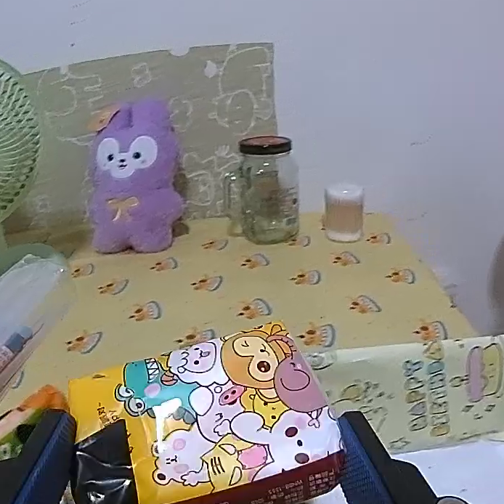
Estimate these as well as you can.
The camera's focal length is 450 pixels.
When the cartoon-print tissue pack seen at x=221, y=431 and the purple plush toy seen at x=133, y=208 are compared by camera distance, the farther is the purple plush toy.
Straight-line distance, the purple plush toy seen at x=133, y=208 to the cartoon-print tissue pack seen at x=221, y=431: 525 millimetres.
In reality, the purple plush toy seen at x=133, y=208 is 117 millimetres wide.
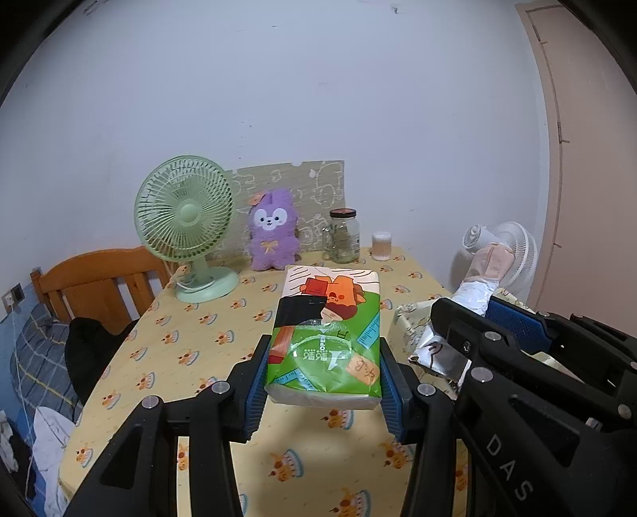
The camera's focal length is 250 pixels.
When the yellow cake-print cloth seen at x=308, y=462 and the purple plush rabbit seen at x=275, y=245 are compared by camera distance, the farther is the purple plush rabbit.
Straight-line distance, the green desk fan seen at x=184, y=200 to the purple plush rabbit seen at x=275, y=245: 278 millimetres.
In reality, the purple plush rabbit seen at x=275, y=245 is 120 millimetres wide.
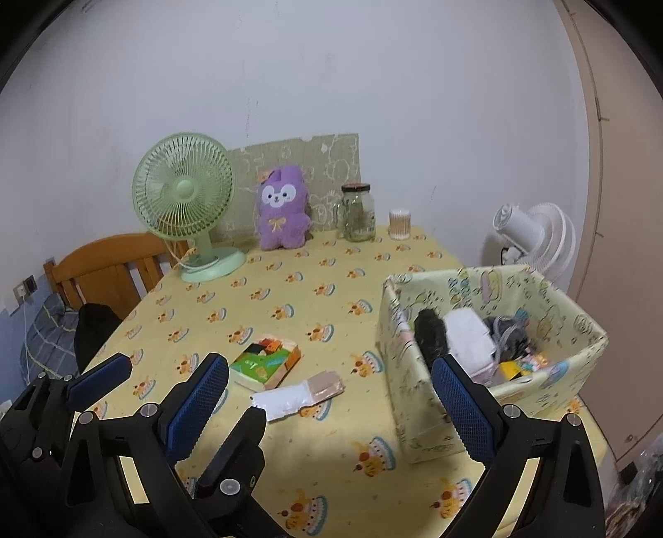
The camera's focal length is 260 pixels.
When the green desk fan seen at x=182, y=187 and the white fan seen at x=539, y=236 are compared by camera distance, the farther is the white fan.
Straight-line distance, the purple plush seen at x=284, y=223 to the patterned fabric box seen at x=427, y=419: 557 millimetres.
In reality, the purple plush seen at x=284, y=223 is 120 millimetres wide.
